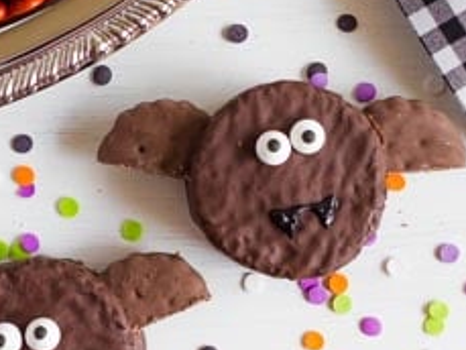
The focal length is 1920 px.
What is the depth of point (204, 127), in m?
0.592
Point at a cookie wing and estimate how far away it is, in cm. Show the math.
Pixel: (155, 137)
Edges: (96, 153), (208, 123)
Size in pixels = √((208 − 96)² + (153 − 123)²) = 116 px
Real size ≈ 3.6 cm
Distance from the camera = focal length × real size ÷ size in pixels = 1920 × 3.6 ÷ 116 = 59.6 cm
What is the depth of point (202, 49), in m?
0.608
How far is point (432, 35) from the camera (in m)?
0.601
